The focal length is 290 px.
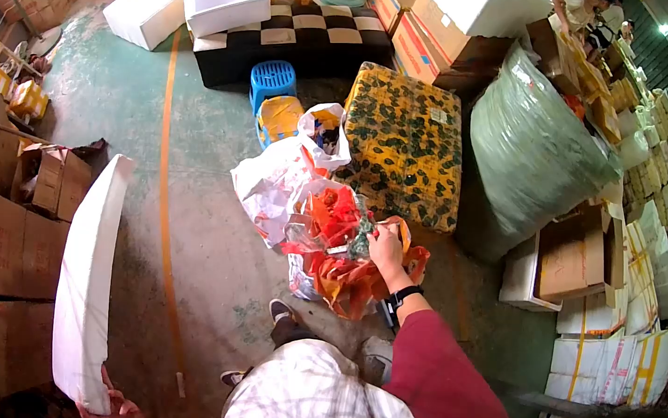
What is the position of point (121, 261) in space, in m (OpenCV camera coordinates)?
(-1.146, 0.317, 1.241)

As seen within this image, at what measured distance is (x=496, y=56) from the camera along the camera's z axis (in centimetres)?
127.7

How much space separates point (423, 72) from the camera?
55.13 inches

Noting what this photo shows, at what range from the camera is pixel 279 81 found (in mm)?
1464

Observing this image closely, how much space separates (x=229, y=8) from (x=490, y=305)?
2.334m

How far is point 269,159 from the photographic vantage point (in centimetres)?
119.0

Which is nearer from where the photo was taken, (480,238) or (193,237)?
(193,237)

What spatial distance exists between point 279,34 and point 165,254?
4.430ft

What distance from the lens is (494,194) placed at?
1251 mm

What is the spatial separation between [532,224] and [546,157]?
37.9 cm

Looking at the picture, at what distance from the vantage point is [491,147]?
1.171 meters

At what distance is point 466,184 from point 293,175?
1172 mm

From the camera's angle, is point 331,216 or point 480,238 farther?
point 480,238

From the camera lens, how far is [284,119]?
1.374 metres

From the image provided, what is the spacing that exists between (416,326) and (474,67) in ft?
4.919

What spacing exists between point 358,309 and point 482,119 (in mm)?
1100

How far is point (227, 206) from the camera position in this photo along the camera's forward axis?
144.3 cm

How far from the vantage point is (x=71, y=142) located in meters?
1.230

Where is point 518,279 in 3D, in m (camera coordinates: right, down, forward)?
(1.208, 0.468, 1.546)

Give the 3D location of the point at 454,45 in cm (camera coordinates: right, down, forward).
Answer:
(65.3, -81.1, 120.9)

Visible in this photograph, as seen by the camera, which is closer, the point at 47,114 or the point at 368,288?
the point at 368,288
